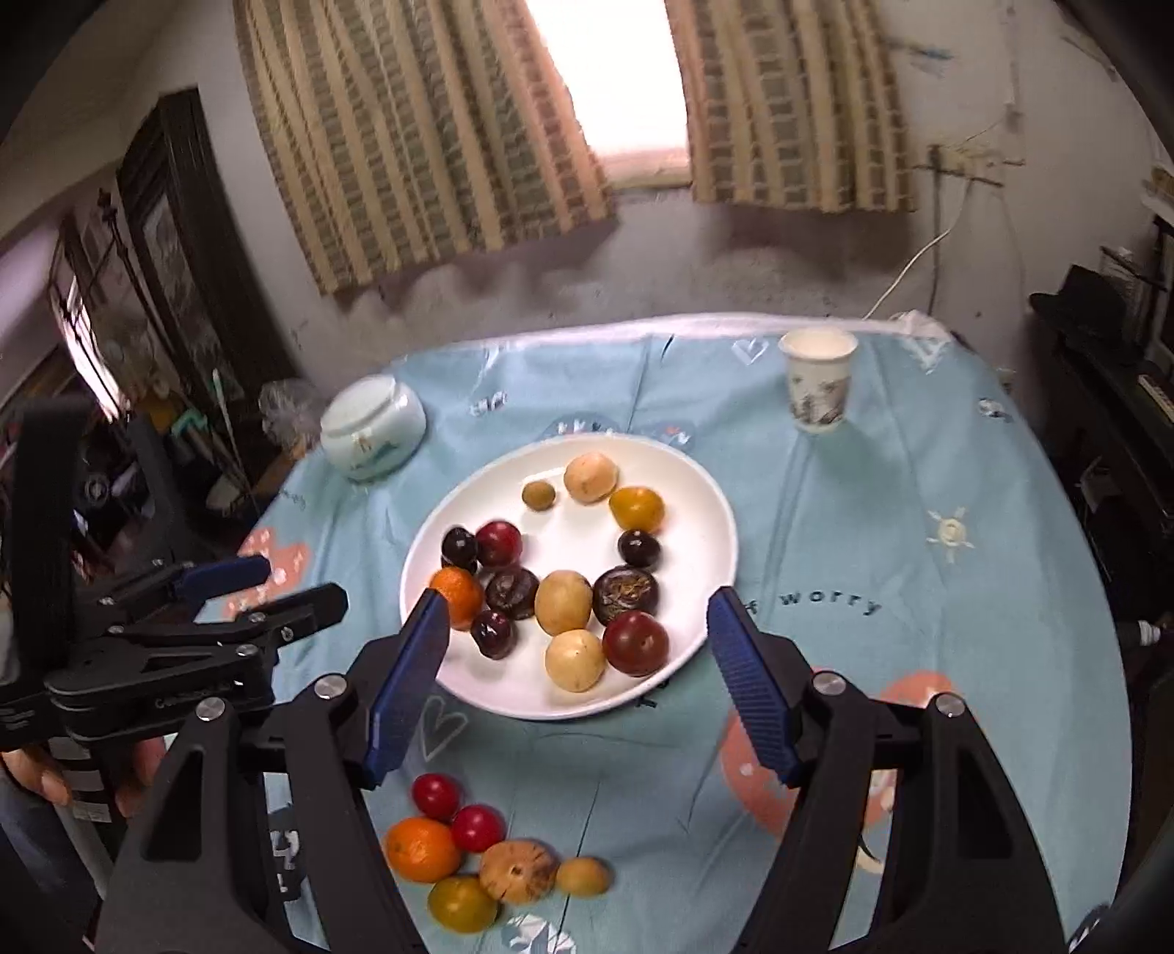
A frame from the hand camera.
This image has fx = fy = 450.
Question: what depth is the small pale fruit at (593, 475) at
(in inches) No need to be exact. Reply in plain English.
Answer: Along the camera's viewing axis, the small pale fruit at (593, 475) is 15 in out.

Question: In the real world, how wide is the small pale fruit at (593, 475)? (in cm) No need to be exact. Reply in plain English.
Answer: The physical width of the small pale fruit at (593, 475) comes out to 5 cm.

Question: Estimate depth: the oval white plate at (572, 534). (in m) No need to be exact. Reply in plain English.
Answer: The oval white plate at (572, 534) lies at roughly 0.37 m from the camera.

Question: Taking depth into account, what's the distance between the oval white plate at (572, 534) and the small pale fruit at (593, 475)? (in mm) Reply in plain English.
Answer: Measured point to point, the oval white plate at (572, 534) and the small pale fruit at (593, 475) are 52 mm apart.

